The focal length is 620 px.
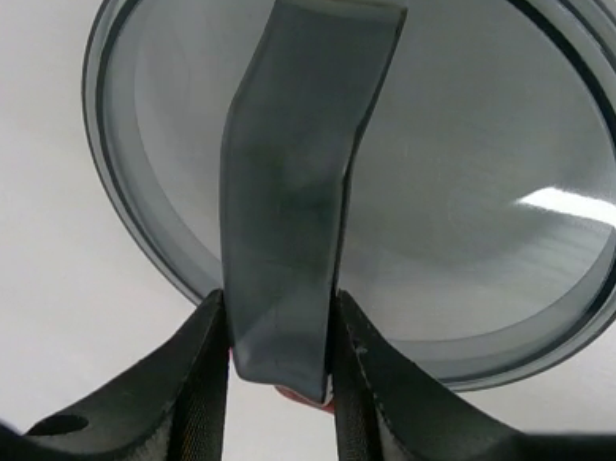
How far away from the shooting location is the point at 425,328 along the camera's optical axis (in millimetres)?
197

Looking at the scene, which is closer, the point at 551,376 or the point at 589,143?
the point at 589,143

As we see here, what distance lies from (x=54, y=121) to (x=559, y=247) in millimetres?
183

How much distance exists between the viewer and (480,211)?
169 mm

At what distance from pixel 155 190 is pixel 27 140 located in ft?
0.31

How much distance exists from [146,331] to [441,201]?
0.18 meters

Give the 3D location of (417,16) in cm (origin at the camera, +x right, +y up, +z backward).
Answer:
(2.4, 4.8, -13.8)

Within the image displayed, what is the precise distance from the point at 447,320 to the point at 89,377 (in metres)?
0.24

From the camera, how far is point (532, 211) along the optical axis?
0.530ft

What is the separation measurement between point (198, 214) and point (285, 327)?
0.242 ft

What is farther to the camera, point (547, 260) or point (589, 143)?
point (547, 260)

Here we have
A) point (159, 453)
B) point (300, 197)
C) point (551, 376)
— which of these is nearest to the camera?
point (159, 453)

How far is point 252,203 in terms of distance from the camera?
11.4cm

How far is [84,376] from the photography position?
35.1 centimetres

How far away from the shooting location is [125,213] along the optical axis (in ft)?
0.59

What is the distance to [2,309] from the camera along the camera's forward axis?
342 millimetres

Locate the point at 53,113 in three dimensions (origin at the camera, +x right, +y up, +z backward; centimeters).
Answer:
(-9.7, 4.4, -23.1)

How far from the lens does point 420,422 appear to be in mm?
76

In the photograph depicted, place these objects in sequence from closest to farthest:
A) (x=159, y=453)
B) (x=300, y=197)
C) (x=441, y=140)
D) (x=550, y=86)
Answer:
(x=159, y=453) < (x=300, y=197) < (x=550, y=86) < (x=441, y=140)

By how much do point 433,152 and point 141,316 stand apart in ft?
0.59

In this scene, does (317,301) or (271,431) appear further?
(271,431)

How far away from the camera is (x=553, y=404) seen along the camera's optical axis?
0.737 ft

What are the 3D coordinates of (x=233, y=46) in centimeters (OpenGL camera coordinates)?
(-1.9, 4.7, -15.7)
